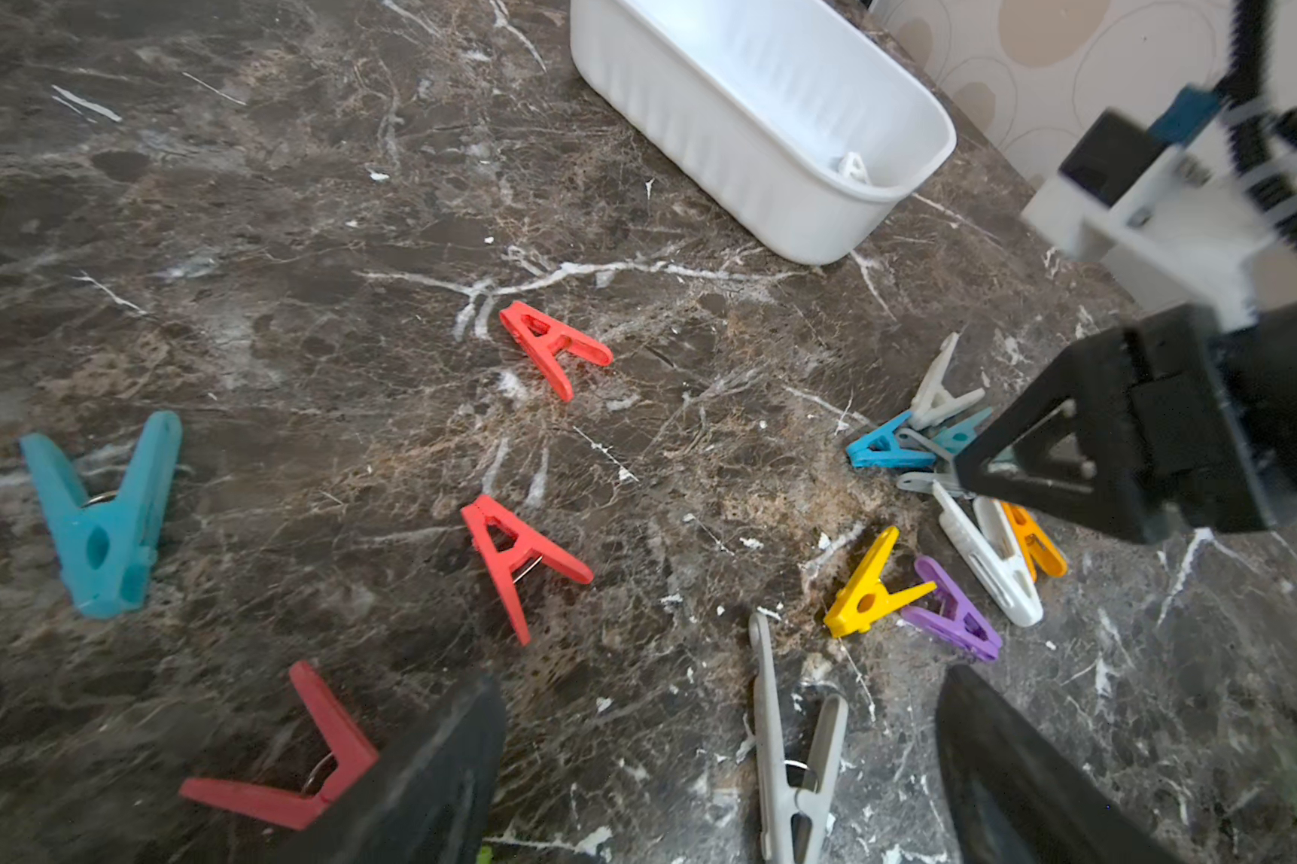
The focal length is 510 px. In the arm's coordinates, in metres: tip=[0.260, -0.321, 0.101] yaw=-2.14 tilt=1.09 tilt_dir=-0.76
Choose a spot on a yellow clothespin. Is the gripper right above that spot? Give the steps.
Yellow clothespin: at (866, 602)
Going straight down, the gripper lands at: (618, 728)
Error right in the picture ≈ 0.098 m
Error up in the picture ≈ 0.044 m
Picture right, in the arm's axes = (cos(yaw), sin(yaw)) = (cos(-2.14), sin(-2.14)) = (-0.539, -0.842)
Picture up, in the arm's axes = (-sin(yaw), cos(yaw)) = (0.842, -0.539)
Move = error right * picture right + error up * picture up = 0.098 * (-0.539, -0.842) + 0.044 * (0.842, -0.539) = (-0.016, -0.106) m
Target = tip + move = (0.260, -0.321) + (-0.016, -0.106) = (0.244, -0.427) m
Length of the move = sqrt((-0.016)^2 + (-0.106)^2) = 0.107 m
Lined up (within 0.02 m)? 0.107 >= 0.02, so no
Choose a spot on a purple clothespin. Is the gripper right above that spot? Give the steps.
Purple clothespin: at (960, 627)
Going straight down, the gripper lands at: (618, 728)
Error right in the picture ≈ 0.144 m
Error up in the picture ≈ 0.038 m
Picture right, in the arm's axes = (cos(yaw), sin(yaw)) = (cos(-2.14), sin(-2.14)) = (-0.539, -0.842)
Picture up, in the arm's axes = (-sin(yaw), cos(yaw)) = (0.842, -0.539)
Move = error right * picture right + error up * picture up = 0.144 * (-0.539, -0.842) + 0.038 * (0.842, -0.539) = (-0.046, -0.142) m
Target = tip + move = (0.260, -0.321) + (-0.046, -0.142) = (0.214, -0.463) m
Length of the move = sqrt((-0.046)^2 + (-0.142)^2) = 0.149 m
Lined up (within 0.02 m)? 0.149 >= 0.02, so no
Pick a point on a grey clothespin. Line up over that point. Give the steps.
Grey clothespin: at (805, 799)
Going straight down, the gripper lands at: (618, 728)
Error right in the picture ≈ 0.060 m
Error up in the picture ≈ -0.018 m
Picture right, in the arm's axes = (cos(yaw), sin(yaw)) = (cos(-2.14), sin(-2.14)) = (-0.539, -0.842)
Picture up, in the arm's axes = (-sin(yaw), cos(yaw)) = (0.842, -0.539)
Move = error right * picture right + error up * picture up = 0.060 * (-0.539, -0.842) + (-0.018) * (0.842, -0.539) = (-0.047, -0.041) m
Target = tip + move = (0.260, -0.321) + (-0.047, -0.041) = (0.213, -0.362) m
Length of the move = sqrt((-0.047)^2 + (-0.041)^2) = 0.062 m
Already lined up (within 0.02 m)? 0.062 >= 0.02, so no
